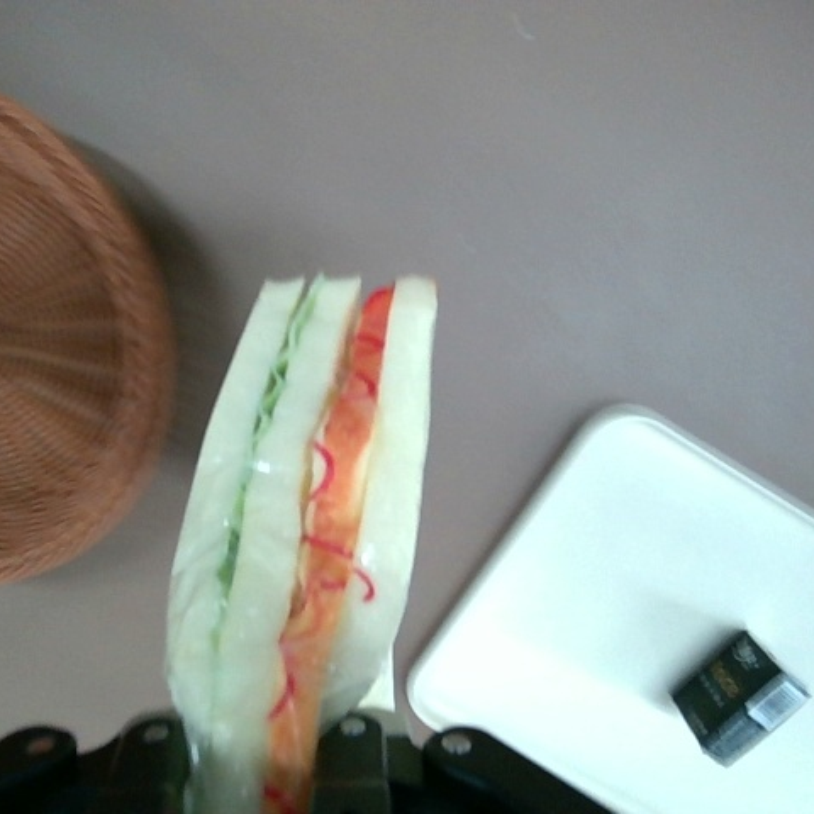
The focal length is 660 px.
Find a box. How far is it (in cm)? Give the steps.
Position in the image: (740, 696)
Edge pixels: (696, 735), (774, 663)
Size in the image = sqrt((774 - 696)**2 + (735 - 663)**2) = 106 px
Real size ~ 6.9 cm
Depth = focal length * real size / size in the image = 660 * 6.9 / 106 = 43.0 cm
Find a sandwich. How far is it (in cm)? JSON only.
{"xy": [302, 543], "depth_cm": 11.8}
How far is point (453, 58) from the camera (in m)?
0.370
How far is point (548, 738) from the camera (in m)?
0.474
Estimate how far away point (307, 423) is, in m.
0.128
